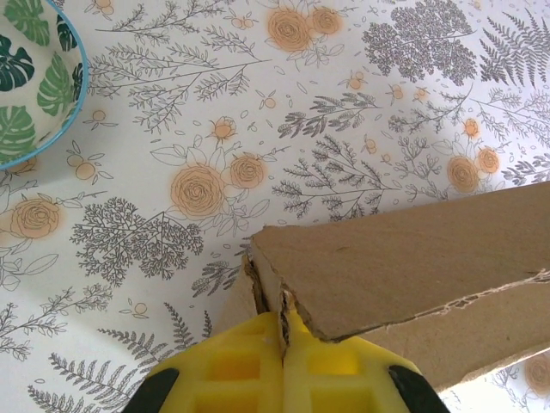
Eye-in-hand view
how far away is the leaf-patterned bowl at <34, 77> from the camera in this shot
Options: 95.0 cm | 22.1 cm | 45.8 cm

22.1 cm

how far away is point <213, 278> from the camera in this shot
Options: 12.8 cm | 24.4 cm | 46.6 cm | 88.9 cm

24.4 cm

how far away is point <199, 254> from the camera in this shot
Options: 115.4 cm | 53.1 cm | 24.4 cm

24.4 cm

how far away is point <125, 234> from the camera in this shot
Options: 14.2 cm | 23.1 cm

23.1 cm

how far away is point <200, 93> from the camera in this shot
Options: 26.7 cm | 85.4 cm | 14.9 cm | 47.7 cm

26.7 cm

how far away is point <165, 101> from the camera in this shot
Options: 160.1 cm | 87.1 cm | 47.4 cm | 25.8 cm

25.8 cm

